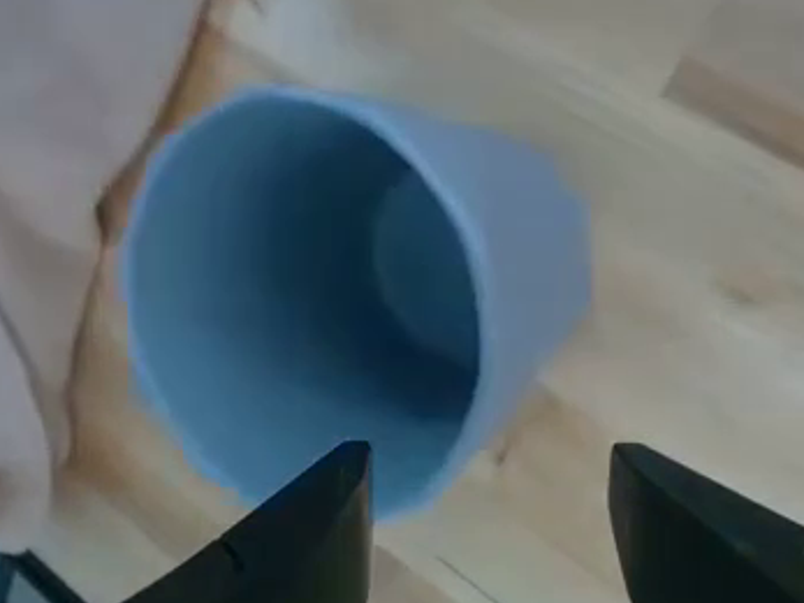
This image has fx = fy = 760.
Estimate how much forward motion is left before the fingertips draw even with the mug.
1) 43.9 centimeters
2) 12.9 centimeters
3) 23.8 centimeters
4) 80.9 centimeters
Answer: 2) 12.9 centimeters
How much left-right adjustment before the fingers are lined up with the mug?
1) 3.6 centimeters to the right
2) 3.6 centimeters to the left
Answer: 2) 3.6 centimeters to the left
